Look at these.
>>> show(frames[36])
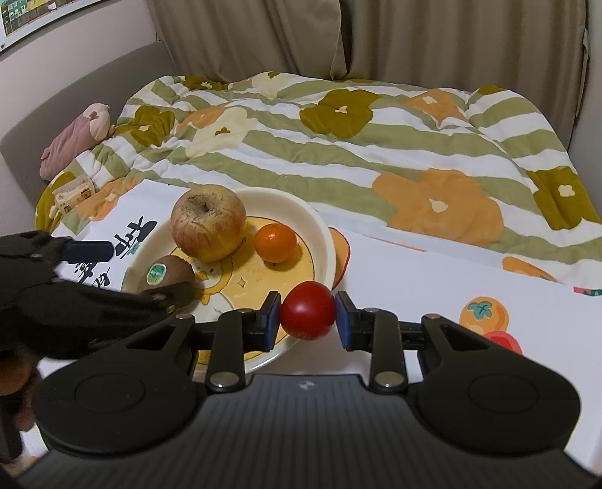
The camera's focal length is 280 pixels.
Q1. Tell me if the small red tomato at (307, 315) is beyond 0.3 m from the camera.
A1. nope

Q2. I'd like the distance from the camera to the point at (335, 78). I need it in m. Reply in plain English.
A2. Looks like 1.026 m.

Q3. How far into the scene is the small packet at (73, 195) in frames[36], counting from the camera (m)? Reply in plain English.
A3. Approximately 0.689 m.

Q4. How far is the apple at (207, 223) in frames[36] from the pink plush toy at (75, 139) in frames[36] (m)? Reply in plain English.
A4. Approximately 1.056 m.

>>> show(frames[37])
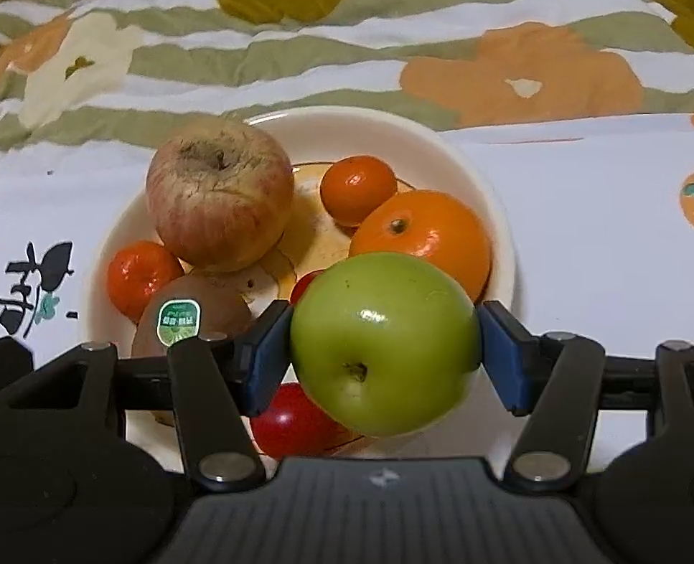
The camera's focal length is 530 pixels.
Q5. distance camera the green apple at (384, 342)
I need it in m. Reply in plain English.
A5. I'd say 0.117 m.

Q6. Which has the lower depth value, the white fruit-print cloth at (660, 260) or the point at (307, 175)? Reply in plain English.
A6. Pretty sure it's the white fruit-print cloth at (660, 260).

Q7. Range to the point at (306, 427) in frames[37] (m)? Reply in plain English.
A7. The camera is 0.189 m from the point at (306, 427) in frames[37].

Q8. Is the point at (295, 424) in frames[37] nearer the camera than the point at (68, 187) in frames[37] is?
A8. yep

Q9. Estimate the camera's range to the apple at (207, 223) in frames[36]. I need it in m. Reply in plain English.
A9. Somewhere near 0.220 m.

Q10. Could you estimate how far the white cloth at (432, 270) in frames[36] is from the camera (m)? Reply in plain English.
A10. Close to 0.228 m.

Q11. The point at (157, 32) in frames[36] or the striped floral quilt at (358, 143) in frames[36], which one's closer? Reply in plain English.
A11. The striped floral quilt at (358, 143) in frames[36] is closer to the camera.

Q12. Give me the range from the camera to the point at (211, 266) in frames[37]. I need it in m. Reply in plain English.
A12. 0.233 m or so.

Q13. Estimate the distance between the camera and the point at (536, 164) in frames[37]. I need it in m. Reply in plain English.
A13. About 0.274 m.

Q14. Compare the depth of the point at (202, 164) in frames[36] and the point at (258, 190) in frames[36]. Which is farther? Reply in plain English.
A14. The point at (202, 164) in frames[36] is more distant.

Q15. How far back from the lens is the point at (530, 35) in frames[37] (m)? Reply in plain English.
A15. Depth: 0.590 m.

